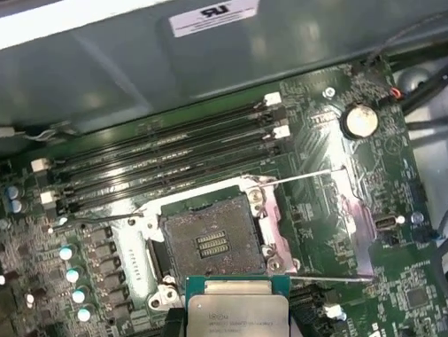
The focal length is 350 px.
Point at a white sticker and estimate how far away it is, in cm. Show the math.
Position in the image: (222, 13)
Opposite edges: (172, 27), (258, 3)
Apparent size = √((258 - 172)² + (27 - 3)²) = 89 px
Physical size ≈ 3.0 cm
Depth = focal length · physical size / apparent size = 350 · 3.0 / 89 = 11.8 cm
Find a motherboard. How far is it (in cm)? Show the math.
Position in the image: (275, 214)
Opposite edges: (12, 299), (425, 206)
Apparent size = √((425 - 12)² + (299 - 206)²) = 423 px
Physical size ≈ 28.3 cm
Depth = focal length · physical size / apparent size = 350 · 28.3 / 423 = 23.4 cm
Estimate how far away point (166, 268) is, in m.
0.23
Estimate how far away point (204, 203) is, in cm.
22.9
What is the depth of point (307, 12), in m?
0.14
